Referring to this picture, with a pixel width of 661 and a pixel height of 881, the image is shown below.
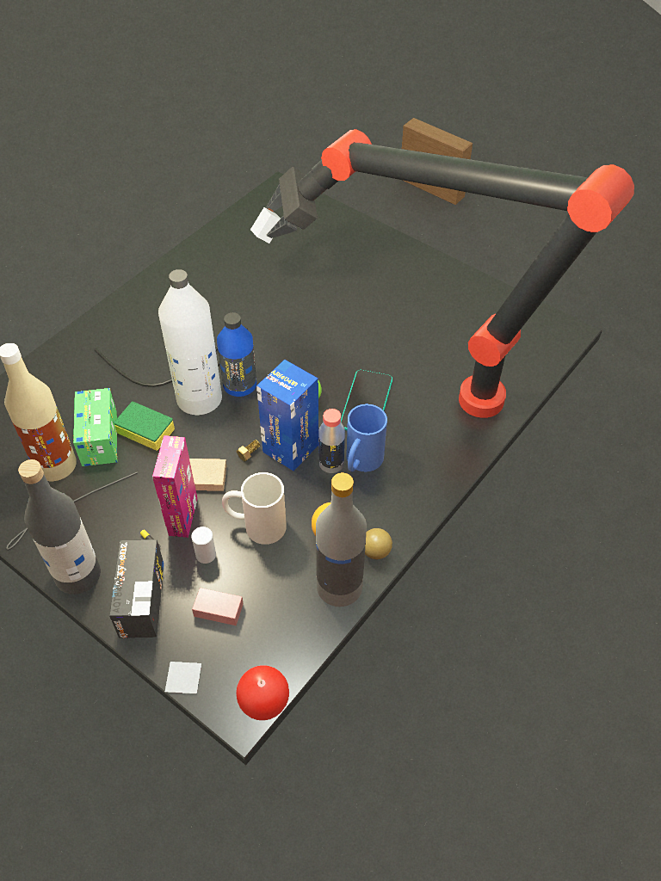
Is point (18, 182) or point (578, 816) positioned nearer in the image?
point (578, 816)

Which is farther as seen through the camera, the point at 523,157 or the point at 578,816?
the point at 523,157

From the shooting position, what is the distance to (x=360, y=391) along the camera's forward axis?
67.05 inches

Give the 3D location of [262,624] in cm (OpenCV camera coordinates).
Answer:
(-10.9, 29.5, 141.2)

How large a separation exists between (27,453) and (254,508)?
0.428m

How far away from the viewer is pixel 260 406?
151.4cm

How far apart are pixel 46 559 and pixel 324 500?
479 mm

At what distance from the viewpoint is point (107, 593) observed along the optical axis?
1.445 metres

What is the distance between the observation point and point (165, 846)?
1.912 metres

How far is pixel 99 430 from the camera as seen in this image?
61.48 inches

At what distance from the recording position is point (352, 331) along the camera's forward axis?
181.4 centimetres

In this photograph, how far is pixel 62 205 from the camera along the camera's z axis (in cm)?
326.4

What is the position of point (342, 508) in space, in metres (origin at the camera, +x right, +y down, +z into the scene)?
(0.016, 0.095, 1.241)

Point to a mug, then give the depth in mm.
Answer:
[362, 444], 1534 mm

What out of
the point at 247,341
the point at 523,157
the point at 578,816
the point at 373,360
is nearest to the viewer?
the point at 247,341

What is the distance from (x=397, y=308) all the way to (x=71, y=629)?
1.157 meters

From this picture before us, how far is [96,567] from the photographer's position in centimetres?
144.4

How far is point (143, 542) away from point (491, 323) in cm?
69.5
